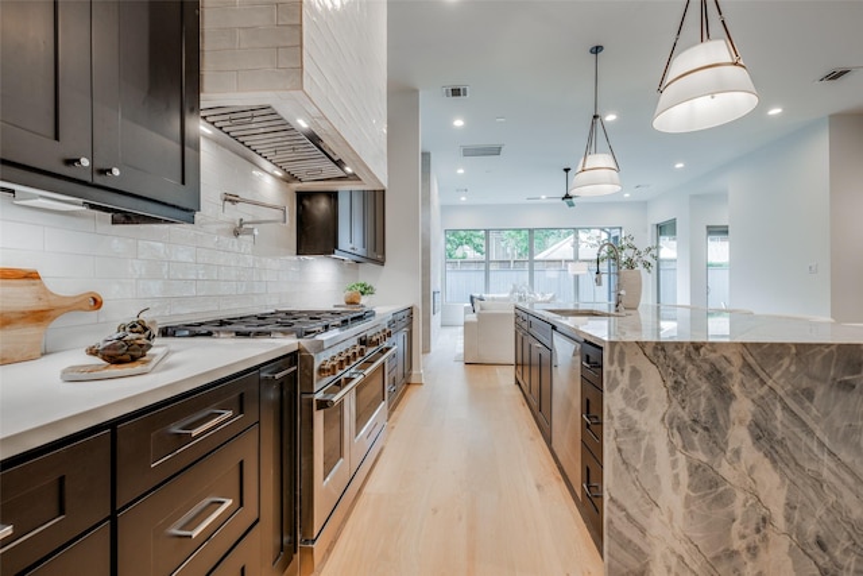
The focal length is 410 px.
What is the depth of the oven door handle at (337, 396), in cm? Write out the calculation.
Edges: (316, 408), (364, 373)
Real size ≈ 23.5 cm
Size in pixels = √((364 - 316)² + (408 - 373)²) = 59 px
Distance from the camera = focal length · real size / size in pixels = 410 · 23.5 / 59 = 163.3 cm
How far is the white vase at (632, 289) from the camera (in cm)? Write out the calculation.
Edges: (631, 269), (631, 310)
Real size ≈ 33.4 cm
Size in pixels = 310 - 269 = 41 px
Distance from the camera = focal length · real size / size in pixels = 410 · 33.4 / 41 = 334.0 cm
